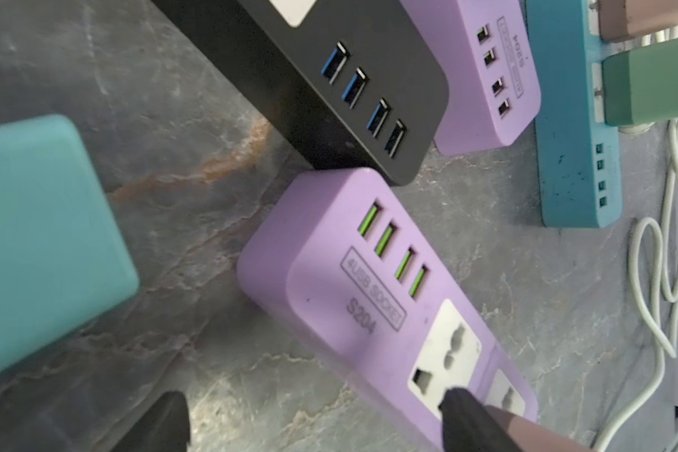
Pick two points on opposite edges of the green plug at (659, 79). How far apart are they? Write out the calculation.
Actual size ~ 4.1 cm
Edge pixels: (653, 44), (666, 119)
Size in pixels = sqrt((666 - 653)**2 + (119 - 44)**2) = 76 px
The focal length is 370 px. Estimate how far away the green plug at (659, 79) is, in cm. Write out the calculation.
Distance from the camera = focal length * actual size / size in pixels = 370 * 4.1 / 76 = 20.0 cm
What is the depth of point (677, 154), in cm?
44.0
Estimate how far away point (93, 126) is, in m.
0.10
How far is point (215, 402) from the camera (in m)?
0.12
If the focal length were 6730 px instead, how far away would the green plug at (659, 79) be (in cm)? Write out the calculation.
Distance from the camera = focal length * actual size / size in pixels = 6730 * 4.1 / 76 = 363.1 cm
